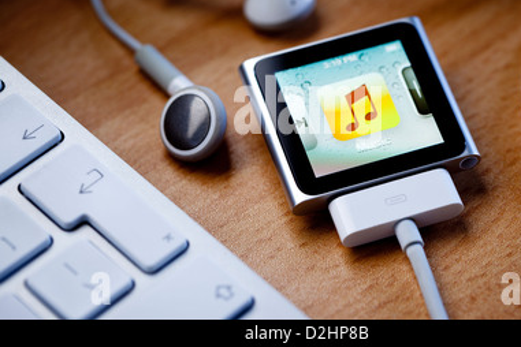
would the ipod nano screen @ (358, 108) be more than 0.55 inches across yes
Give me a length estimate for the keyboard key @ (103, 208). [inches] ~1.2 inches
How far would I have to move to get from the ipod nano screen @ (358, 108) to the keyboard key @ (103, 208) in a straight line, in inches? ~2.2 inches
